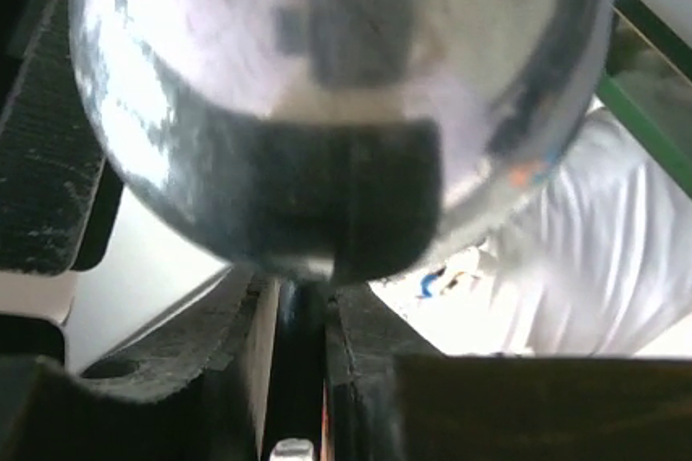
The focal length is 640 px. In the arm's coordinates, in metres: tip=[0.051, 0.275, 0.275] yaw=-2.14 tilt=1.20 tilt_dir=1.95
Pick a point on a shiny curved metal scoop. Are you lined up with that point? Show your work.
Shiny curved metal scoop: pixel (343, 8)
Where the gripper would land if lowered vertically: right of the image
Gap right in the image ≈ -0.035 m
Gap up in the image ≈ 0.080 m
Image right, in the arm's axes = (cos(yaw), sin(yaw)) = (cos(-2.14), sin(-2.14)) = (-0.539, -0.842)
Image up, in the arm's axes = (-sin(yaw), cos(yaw)) = (0.842, -0.539)
Move = gap right × image right + gap up × image up = -0.035 × (-0.539, -0.842) + 0.080 × (0.842, -0.539) = (0.086, -0.014) m
New position = tip + move = (0.051, 0.275) + (0.086, -0.014) = (0.137, 0.261) m
Length of the move = √(0.086² + (-0.014)²) = 0.087 m
Lined up (within 0.02 m)? 0.087 ≥ 0.02, so no
